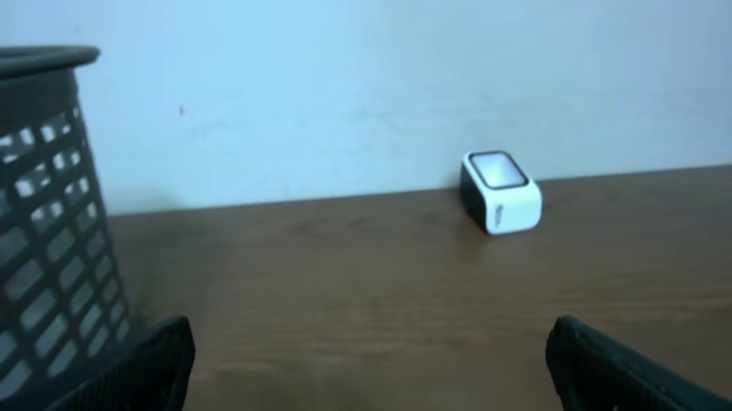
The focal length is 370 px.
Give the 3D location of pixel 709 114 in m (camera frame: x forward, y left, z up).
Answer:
(0.664, -0.617, 0.166)

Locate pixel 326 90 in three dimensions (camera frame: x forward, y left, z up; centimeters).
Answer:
(55.7, 6.3, 17.4)

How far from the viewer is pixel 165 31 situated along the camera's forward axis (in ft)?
1.636

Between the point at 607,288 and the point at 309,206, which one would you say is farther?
the point at 309,206

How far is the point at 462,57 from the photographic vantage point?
562 mm

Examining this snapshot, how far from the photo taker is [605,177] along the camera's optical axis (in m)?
0.698

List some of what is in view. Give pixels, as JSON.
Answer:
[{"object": "grey mesh basket", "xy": [46, 206]}]

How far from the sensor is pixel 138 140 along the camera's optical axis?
55.9cm

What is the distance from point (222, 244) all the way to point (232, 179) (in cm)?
12.5

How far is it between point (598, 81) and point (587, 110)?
47 millimetres

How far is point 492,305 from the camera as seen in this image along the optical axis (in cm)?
41.3

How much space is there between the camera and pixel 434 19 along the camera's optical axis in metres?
0.532

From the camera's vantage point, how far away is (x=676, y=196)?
632mm

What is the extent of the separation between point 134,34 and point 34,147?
0.361m

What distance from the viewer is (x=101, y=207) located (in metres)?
0.287

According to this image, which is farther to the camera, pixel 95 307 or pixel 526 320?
pixel 526 320

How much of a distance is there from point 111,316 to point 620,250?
0.587 metres

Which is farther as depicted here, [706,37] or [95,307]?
[706,37]
